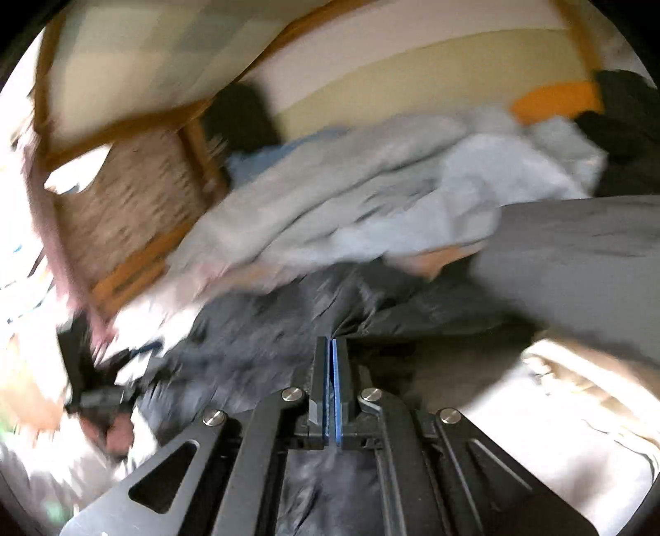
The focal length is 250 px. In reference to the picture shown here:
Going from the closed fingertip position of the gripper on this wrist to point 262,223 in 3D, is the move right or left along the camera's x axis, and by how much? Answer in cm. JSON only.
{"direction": "left", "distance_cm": 22.0}

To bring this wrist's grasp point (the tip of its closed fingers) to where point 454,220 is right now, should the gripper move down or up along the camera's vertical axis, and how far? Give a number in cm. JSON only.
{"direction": "up", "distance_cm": 15.2}

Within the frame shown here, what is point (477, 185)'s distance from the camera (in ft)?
1.46

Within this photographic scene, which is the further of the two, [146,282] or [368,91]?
[146,282]

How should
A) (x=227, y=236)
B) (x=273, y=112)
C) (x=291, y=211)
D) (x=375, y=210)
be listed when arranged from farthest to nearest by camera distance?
(x=273, y=112) > (x=227, y=236) > (x=291, y=211) > (x=375, y=210)

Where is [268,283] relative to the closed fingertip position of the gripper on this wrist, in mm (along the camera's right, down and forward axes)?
(-163, -24, 534)

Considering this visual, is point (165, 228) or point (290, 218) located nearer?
point (290, 218)

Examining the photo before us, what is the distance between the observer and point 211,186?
1.37 m

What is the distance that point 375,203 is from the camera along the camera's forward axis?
0.64m

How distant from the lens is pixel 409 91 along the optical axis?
754mm

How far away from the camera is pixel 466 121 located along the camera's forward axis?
0.55m

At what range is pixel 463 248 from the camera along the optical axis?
1.358 feet

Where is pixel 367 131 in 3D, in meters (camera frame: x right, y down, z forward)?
(0.131, -0.505, 0.760)

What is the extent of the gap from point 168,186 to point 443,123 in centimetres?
132.4

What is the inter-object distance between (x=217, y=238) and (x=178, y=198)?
1.762 feet

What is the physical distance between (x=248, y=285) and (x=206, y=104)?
115.6 cm

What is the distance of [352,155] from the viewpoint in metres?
0.69

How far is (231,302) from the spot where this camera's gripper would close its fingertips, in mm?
408

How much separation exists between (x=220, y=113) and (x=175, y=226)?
0.67 m

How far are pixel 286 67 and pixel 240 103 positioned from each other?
29.5 cm

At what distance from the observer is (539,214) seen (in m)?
0.15

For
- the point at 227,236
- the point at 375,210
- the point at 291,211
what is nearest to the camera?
the point at 375,210

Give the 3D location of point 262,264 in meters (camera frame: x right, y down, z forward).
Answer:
(-0.221, -0.047, 0.825)

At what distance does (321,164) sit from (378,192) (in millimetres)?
218

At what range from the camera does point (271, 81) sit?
92.7 cm

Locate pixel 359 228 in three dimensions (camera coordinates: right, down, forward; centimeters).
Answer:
(6.7, -11.6, 57.2)

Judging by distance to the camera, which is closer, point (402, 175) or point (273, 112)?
point (402, 175)
